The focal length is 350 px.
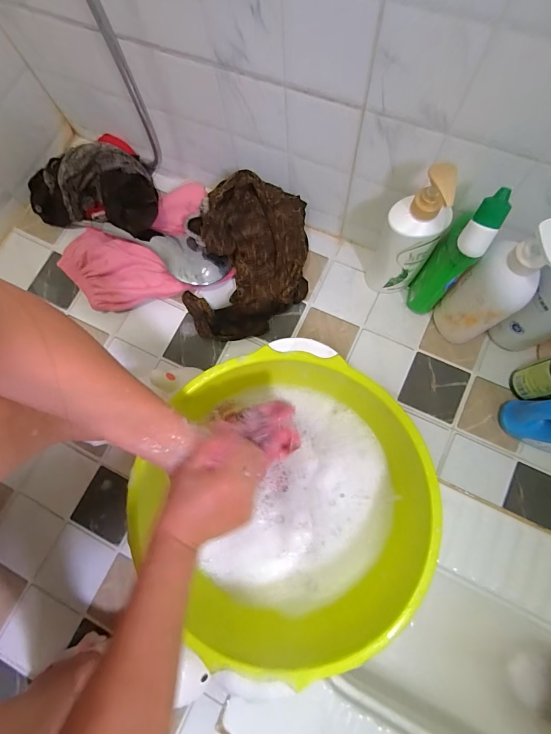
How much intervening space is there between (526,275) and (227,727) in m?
0.71

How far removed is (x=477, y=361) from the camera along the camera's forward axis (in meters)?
0.58

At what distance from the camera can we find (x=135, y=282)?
0.61 meters

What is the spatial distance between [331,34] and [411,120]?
12.2 cm

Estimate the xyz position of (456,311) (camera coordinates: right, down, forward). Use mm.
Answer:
(273, -84, 521)

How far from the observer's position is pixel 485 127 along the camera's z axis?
0.37 m

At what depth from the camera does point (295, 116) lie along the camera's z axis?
458 millimetres

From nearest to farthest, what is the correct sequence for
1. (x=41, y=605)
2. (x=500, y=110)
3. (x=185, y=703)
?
(x=500, y=110)
(x=185, y=703)
(x=41, y=605)

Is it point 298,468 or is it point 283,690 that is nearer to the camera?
point 283,690

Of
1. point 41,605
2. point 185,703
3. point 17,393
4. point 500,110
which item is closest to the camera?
point 17,393

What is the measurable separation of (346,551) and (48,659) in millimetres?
456

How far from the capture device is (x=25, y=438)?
34.8 centimetres

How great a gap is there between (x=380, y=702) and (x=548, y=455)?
0.45 metres

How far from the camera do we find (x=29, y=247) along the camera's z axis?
70.3 cm

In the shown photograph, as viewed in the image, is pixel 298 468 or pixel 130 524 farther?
pixel 298 468

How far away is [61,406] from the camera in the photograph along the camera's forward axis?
0.30m

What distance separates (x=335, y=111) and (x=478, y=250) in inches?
9.53

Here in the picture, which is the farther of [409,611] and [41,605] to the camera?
[41,605]

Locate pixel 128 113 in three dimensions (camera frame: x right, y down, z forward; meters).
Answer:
(-0.261, -0.451, 0.616)

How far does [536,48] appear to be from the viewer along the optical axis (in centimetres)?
29.7

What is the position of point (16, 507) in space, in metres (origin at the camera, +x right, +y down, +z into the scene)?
(-0.430, 0.233, 0.574)

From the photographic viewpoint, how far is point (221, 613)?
17.00 inches

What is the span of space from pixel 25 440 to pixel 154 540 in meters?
0.17
